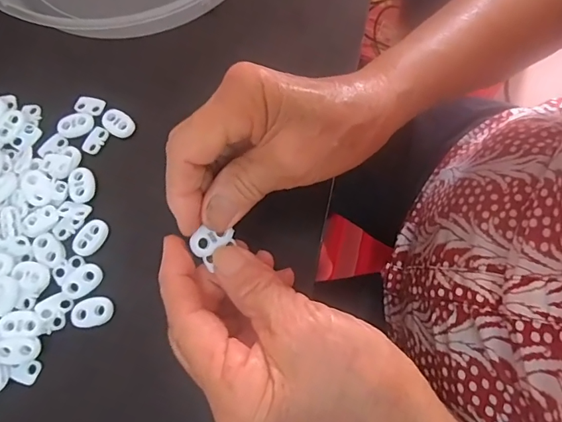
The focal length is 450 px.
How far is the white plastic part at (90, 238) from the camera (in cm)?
26.6
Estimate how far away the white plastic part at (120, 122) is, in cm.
29.2
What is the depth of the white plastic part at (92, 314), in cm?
25.1
